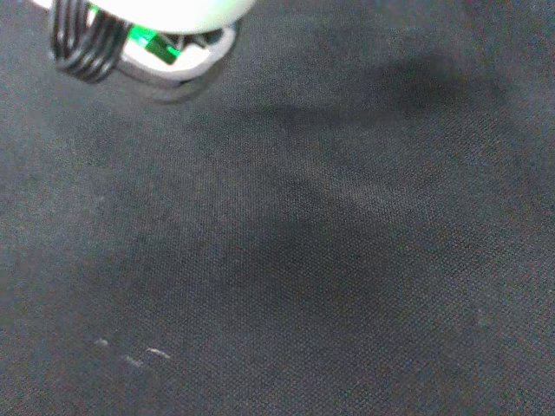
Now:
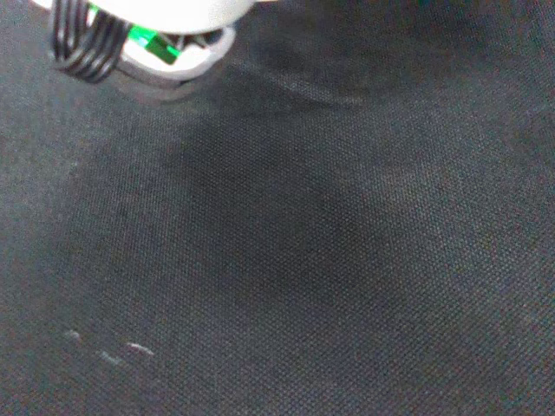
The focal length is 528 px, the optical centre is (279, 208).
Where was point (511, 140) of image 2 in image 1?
[469, 171]
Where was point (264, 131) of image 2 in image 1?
[261, 166]
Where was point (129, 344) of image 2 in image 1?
[149, 349]
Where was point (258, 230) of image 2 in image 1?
[256, 251]
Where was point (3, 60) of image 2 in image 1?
[36, 109]
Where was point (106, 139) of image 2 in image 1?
[126, 176]
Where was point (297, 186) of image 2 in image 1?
[288, 213]
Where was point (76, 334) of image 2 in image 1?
[105, 342]
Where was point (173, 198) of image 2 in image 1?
[184, 226]
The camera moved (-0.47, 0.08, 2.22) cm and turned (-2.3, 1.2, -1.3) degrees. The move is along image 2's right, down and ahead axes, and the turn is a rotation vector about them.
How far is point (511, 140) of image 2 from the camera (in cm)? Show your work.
Same point in image 1: (469, 171)
Lens distortion: small
Corrected for the turn = (469, 171) rotated by (2.3, -1.2, 1.3) degrees = (458, 154)
Shift in x = 458 - 511 = -53 px
Pixels from centre = 458 - 279 = 179 px
Depth = (focal length · move right - pixels from centre · move ahead) / shift = (528 · (-0.47) - 179 · 2.22) / (-53) = (-248.16 - 397.38) / (-53) = -645.54 / (-53) = 12.2 cm
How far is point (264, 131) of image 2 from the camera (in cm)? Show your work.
Same point in image 1: (261, 166)
Lens distortion: small
Corrected for the turn = (261, 166) rotated by (2.3, -1.2, 1.3) degrees = (251, 144)
Shift in x = 251 - 264 = -13 px
Pixels from centre = 251 - 279 = -28 px
Depth = (focal length · move right - pixels from centre · move ahead) / shift = (528 · (-0.47) - (-28) · 2.22) / (-13) = (-248.16 - (-62.16)) / (-13) = -186 / (-13) = 14.3 cm
